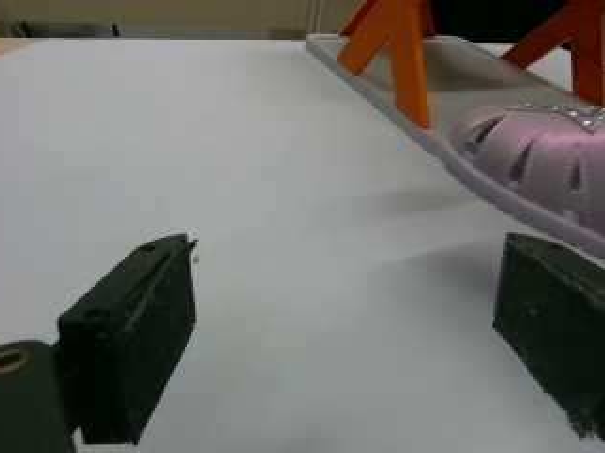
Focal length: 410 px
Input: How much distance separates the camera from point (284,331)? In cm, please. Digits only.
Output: 17.6
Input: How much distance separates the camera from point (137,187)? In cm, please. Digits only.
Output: 23.6
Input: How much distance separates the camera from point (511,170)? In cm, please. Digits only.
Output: 16.0
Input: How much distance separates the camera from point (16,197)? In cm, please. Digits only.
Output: 21.7
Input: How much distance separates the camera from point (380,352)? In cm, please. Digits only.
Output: 17.4
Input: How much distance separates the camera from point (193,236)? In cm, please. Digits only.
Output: 21.3
